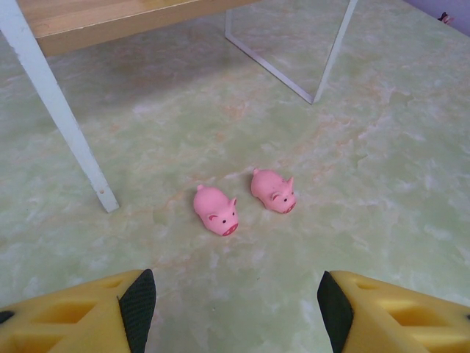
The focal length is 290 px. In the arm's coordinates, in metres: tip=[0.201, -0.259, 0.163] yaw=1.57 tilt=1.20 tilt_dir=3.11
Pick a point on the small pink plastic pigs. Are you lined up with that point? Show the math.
Small pink plastic pigs: pixel (215, 209)
Spot straight below the gripper: (218, 344)
Gap right in the picture ≈ -0.009 m
Gap up in the picture ≈ 0.098 m
Picture right, in the arm's axes = (cos(yaw), sin(yaw)) = (cos(1.57), sin(1.57)) = (0.001, 1.000)
Picture up, in the arm's axes = (-sin(yaw), cos(yaw)) = (-1.000, 0.001)
Move = gap right × picture right + gap up × picture up = -0.009 × (0.001, 1.000) + 0.098 × (-1.000, 0.001) = (-0.098, -0.009) m
Goal = tip + move = (0.201, -0.259) + (-0.098, -0.009) = (0.103, -0.268) m
Length of the move = √((-0.098)² + (-0.009)²) = 0.098 m
Lined up (within 0.02 m)? 0.098 ≥ 0.02, so no
